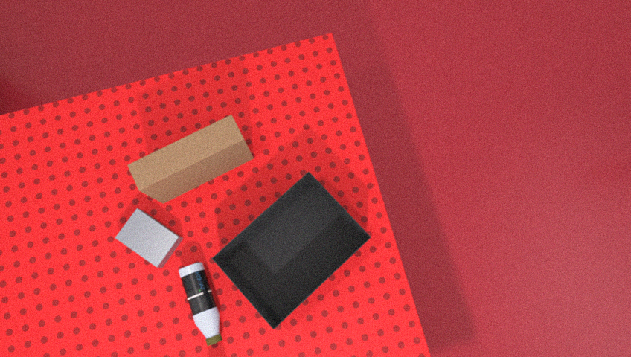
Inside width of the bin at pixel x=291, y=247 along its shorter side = 6.6 inches
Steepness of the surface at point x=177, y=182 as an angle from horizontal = 90°
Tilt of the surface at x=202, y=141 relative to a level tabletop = 0°
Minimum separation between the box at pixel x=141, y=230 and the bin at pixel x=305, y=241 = 3.6 inches
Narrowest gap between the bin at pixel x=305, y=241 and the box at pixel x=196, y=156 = 4.5 inches
